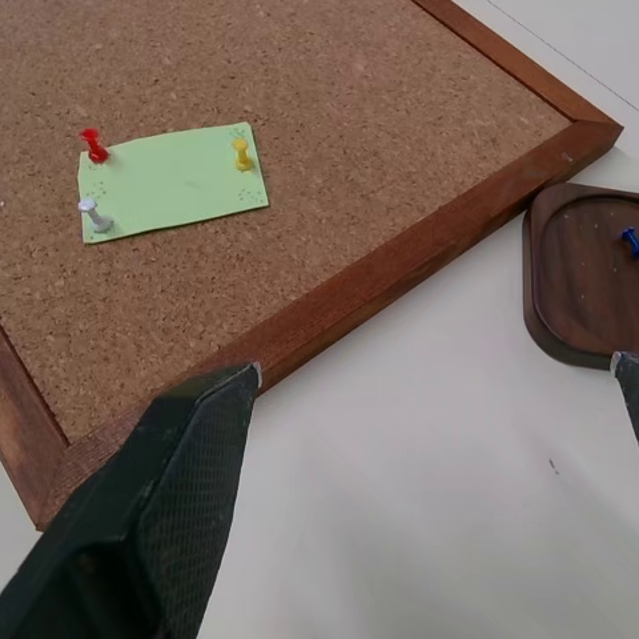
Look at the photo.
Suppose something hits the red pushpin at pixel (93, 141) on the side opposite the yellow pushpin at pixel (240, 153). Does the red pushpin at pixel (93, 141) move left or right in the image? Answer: Right
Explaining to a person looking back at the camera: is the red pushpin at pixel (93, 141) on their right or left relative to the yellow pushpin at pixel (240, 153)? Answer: Right
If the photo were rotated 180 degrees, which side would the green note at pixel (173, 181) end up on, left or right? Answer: Right
